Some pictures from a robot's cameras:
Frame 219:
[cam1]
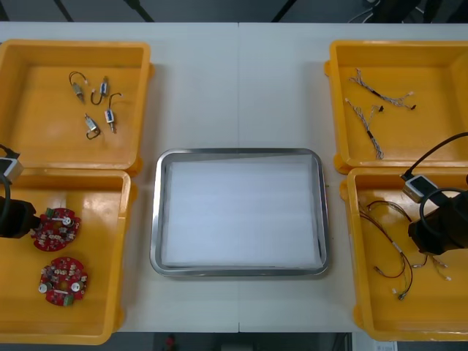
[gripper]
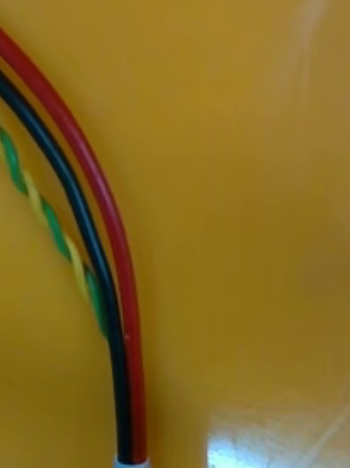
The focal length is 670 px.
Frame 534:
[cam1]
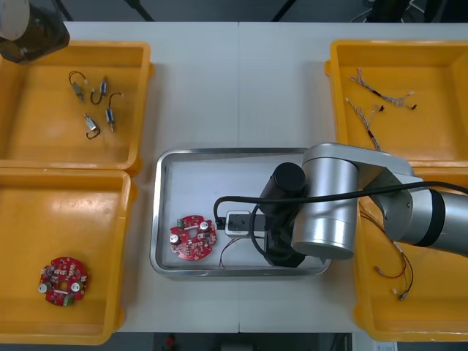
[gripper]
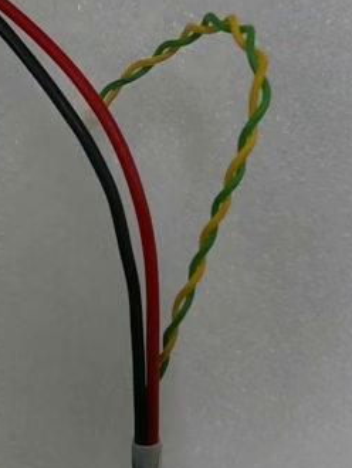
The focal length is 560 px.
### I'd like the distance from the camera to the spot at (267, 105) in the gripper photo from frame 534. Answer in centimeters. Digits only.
10.1

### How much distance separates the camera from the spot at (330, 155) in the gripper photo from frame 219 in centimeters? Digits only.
7.6

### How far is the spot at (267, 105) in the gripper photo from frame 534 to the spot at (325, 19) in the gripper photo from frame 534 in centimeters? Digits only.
1.7

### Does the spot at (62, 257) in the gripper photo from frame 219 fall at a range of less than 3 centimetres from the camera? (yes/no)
no

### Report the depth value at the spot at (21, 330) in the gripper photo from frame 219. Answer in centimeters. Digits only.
8.3

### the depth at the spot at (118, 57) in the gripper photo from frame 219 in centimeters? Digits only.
7.1

